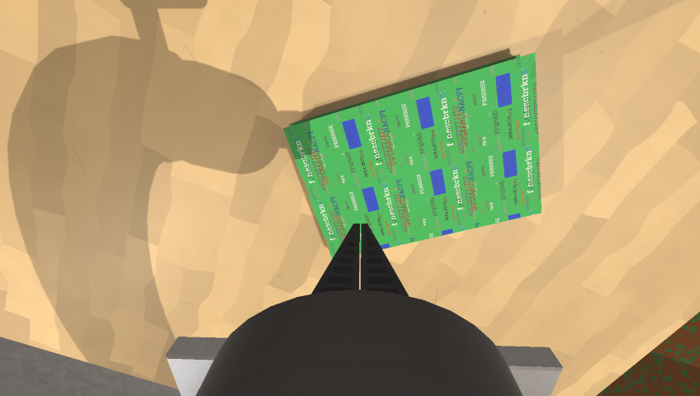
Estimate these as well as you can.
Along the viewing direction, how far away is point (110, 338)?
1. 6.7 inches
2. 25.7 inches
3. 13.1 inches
3.
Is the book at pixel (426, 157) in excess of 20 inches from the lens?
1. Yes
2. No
2.
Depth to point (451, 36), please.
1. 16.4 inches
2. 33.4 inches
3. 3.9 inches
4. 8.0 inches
4.
